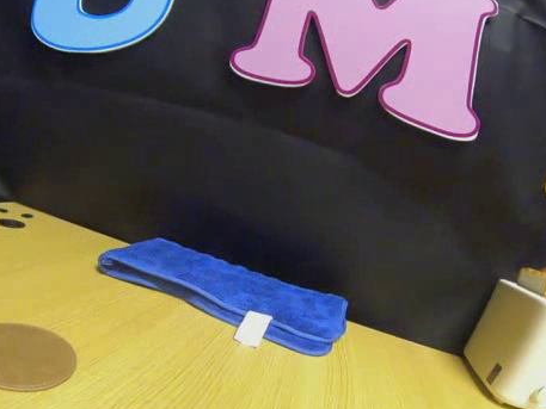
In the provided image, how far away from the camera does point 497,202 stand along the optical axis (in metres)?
0.536

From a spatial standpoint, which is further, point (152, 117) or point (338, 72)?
point (152, 117)

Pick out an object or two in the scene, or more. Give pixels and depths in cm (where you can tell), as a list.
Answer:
- round brown coaster [14, 355]: 21.6 cm
- white toaster [531, 344]
- folded blue towel [224, 293]: 49.9 cm

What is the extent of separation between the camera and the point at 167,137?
23.54 inches

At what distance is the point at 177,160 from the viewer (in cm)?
60.5

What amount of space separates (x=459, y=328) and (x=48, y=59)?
0.921m

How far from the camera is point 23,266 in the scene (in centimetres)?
41.5

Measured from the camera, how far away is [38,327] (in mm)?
276

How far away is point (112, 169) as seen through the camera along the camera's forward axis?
625 millimetres

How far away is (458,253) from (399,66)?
1.093 ft

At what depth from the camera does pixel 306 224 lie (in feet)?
1.973

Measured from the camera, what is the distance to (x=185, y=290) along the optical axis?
1.598ft

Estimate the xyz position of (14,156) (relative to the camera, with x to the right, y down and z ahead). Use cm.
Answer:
(-51.2, -13.2, 64.7)

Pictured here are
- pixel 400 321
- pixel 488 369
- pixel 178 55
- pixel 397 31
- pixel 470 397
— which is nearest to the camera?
pixel 470 397

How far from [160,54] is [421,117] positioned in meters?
0.412

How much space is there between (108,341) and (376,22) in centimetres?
59.0

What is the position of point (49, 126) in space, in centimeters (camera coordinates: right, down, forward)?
(-40.5, -18.2, 61.9)

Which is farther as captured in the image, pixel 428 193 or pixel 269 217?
pixel 269 217
